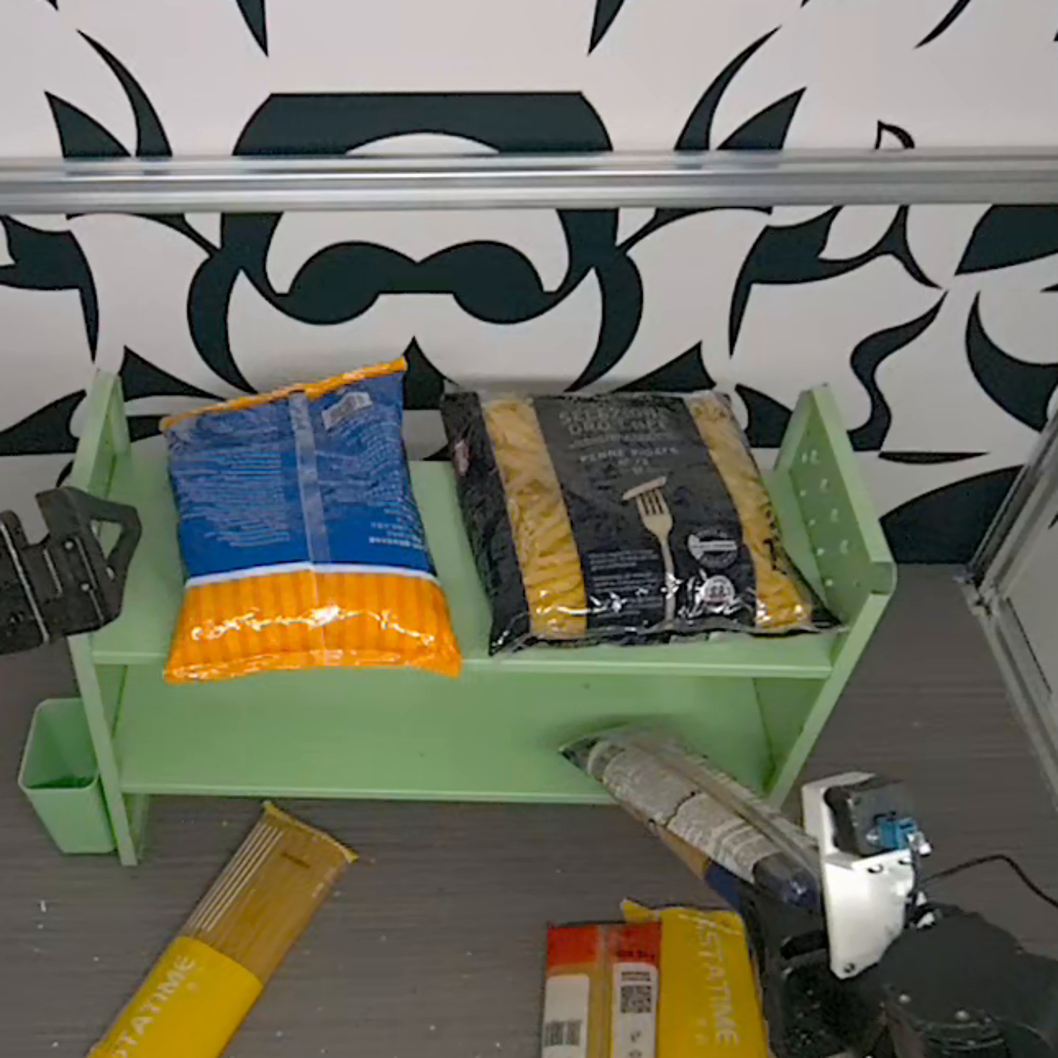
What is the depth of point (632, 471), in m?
0.833
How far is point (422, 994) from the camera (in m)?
0.938
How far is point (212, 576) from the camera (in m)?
0.782
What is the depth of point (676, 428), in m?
0.883
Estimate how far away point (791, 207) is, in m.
0.991
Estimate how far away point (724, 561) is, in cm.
78.1
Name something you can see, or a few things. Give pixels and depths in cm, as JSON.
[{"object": "black penne pasta bag", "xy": [601, 515], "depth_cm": 80.9}, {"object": "small green bin", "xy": [71, 794], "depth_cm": 95.2}]
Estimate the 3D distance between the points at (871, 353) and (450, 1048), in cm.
70.2
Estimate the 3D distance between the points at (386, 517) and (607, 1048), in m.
0.407
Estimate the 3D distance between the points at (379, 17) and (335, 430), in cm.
29.1
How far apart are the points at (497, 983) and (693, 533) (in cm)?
37.4
